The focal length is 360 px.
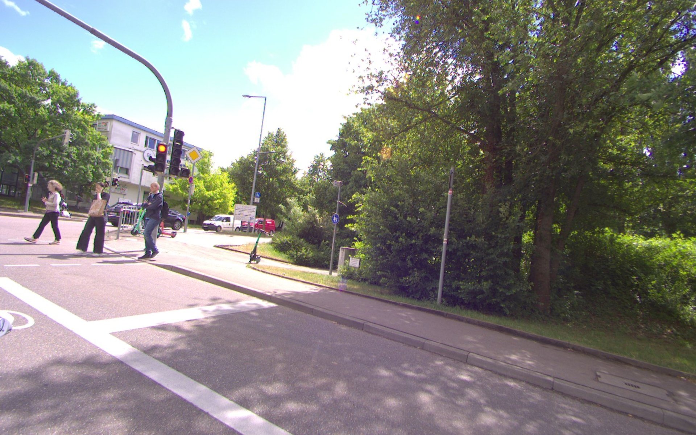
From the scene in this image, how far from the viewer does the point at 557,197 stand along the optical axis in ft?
32.2

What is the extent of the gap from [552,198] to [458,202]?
2.29 metres

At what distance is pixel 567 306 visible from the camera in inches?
361

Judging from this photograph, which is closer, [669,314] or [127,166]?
[669,314]

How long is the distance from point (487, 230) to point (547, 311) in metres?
2.49

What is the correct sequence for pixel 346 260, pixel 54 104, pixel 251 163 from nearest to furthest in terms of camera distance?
pixel 346 260
pixel 251 163
pixel 54 104

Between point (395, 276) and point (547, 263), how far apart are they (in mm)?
3834

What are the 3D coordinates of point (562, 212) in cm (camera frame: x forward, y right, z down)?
(1074, 640, -43)

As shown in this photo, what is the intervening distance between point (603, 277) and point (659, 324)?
6.32 ft

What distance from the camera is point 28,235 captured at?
37.1ft

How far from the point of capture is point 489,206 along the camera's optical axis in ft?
27.2

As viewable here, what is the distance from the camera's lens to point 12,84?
29454 millimetres

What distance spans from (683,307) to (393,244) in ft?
25.7

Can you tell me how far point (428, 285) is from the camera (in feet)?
28.6

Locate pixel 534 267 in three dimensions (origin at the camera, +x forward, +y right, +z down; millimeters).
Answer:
(10029, 5175, 1085)

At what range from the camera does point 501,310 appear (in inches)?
335

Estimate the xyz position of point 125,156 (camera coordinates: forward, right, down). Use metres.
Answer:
(39.86, -25.00, -7.60)

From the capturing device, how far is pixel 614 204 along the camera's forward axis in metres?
9.49

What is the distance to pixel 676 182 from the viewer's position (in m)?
8.84

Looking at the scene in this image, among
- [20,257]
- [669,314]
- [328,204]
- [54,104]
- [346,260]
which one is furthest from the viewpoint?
[54,104]

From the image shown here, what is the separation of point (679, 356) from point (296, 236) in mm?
17377

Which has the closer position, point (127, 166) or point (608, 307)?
point (608, 307)
